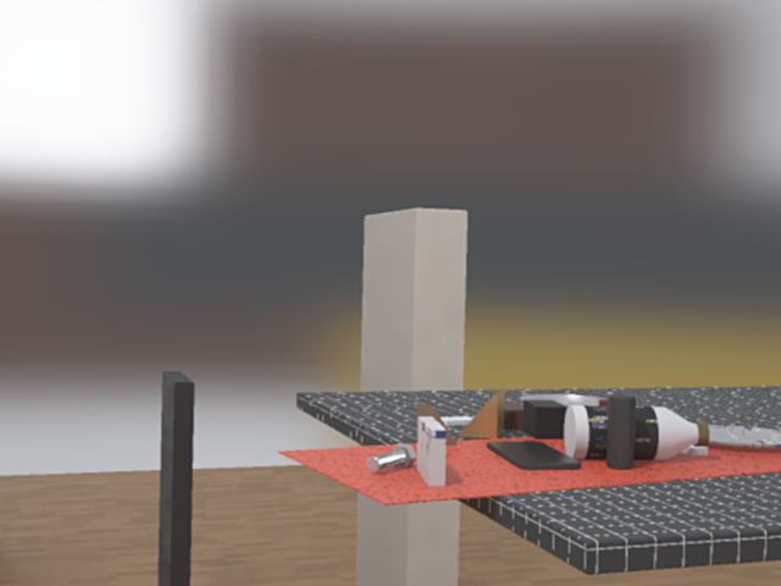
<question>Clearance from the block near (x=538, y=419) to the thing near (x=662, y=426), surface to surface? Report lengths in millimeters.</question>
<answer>110</answer>
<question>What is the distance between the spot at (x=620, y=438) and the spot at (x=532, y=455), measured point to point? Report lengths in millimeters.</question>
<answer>104</answer>
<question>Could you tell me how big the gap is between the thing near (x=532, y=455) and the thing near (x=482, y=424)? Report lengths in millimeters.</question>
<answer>64</answer>
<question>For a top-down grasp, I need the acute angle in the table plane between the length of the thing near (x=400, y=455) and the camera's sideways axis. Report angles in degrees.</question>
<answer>57</answer>
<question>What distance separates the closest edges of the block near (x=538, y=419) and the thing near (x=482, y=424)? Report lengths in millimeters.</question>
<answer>31</answer>
